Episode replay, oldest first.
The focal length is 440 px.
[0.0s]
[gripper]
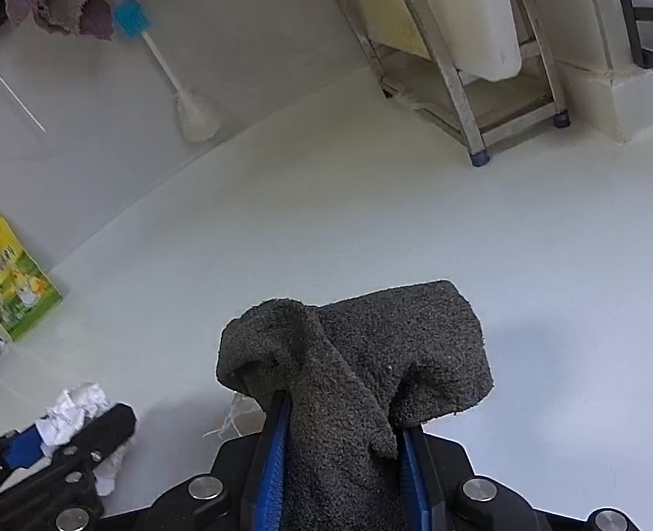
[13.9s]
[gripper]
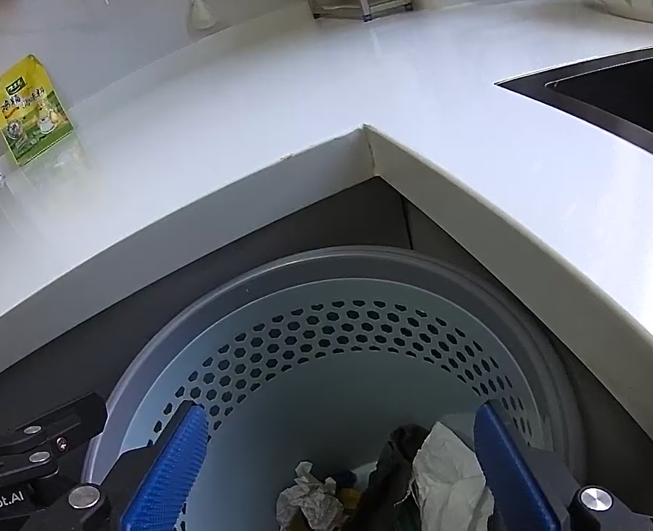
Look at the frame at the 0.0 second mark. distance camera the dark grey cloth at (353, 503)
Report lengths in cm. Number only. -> 9.5
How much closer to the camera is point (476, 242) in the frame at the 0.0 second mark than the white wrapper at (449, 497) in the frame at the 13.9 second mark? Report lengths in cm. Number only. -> 8.1
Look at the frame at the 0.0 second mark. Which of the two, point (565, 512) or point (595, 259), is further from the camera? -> point (595, 259)
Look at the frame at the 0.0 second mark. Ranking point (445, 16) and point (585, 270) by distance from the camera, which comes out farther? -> point (445, 16)
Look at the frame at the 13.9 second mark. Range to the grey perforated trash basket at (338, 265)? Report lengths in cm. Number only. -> 27.3
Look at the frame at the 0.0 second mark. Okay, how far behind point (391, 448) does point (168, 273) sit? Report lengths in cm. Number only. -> 28.2
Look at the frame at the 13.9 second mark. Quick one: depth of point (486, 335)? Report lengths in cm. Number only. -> 21.8
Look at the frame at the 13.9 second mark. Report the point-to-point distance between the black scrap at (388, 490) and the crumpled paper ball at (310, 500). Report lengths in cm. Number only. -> 7.0
